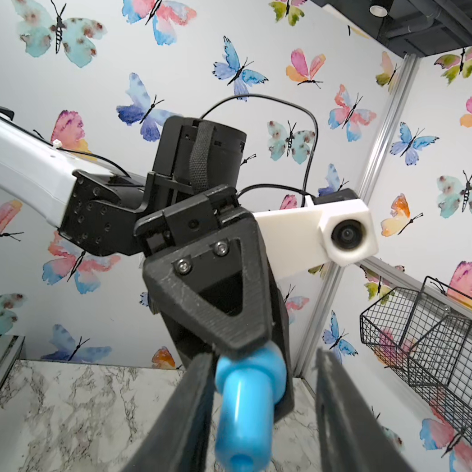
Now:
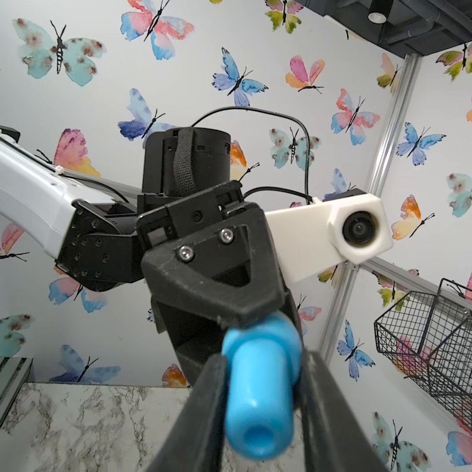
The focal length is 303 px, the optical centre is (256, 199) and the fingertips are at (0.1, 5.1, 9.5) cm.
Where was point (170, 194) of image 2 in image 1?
[179, 180]
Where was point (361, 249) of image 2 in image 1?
[348, 253]
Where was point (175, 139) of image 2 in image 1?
[194, 131]
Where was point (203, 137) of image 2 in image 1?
[221, 134]
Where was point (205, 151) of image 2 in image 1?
[221, 147]
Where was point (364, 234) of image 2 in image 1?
[351, 239]
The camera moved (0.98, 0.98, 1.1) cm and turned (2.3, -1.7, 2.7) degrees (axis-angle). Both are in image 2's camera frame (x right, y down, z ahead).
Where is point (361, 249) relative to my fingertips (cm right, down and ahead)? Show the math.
Match in image 1: (348, 253)
Lens distortion: small
Without the rotation = (348, 253) rotated by (-2.3, 1.7, -2.7) degrees = (361, 262)
Shift in y = 262 - 249 = 13 px
Pixels from centre = 262 - 199 = 63 px
Depth = (focal length * move down - pixels from centre * move ahead) / shift = (303 * 0.98 - 63 * 1.1) / 13 = (296.94 - 69.3) / 13 = 227.64 / 13 = 17.5 cm
Right of the camera ~ 6.1 cm
Down from the camera ~ 2.7 cm
From the fingertips = (right, down, depth) - fingertips = (6.1, 2.7, 17.5) - (0.1, 5.1, 9.5) = (6.0, -2.4, 8.0) cm
Between the fingers? no
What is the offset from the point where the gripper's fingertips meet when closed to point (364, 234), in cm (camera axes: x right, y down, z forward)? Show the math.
Match in image 1: (351, 239)
Lens distortion: small, but non-square pixels can throw off triangulation
Depth by eye ~ 16.8 cm
Right of the camera = (x - centre x) * depth / focal length = (364 - 256) * 16.8 / 303 = 6.0 cm
Down from the camera = (y - centre y) * depth / focal length = (234 - 199) * 16.8 / 303 = 1.9 cm
From the fingertips = (right, down, depth) - fingertips = (6.0, 1.9, 16.8) - (0.1, 5.1, 9.5) = (5.9, -3.2, 7.3) cm
Between the fingers? no
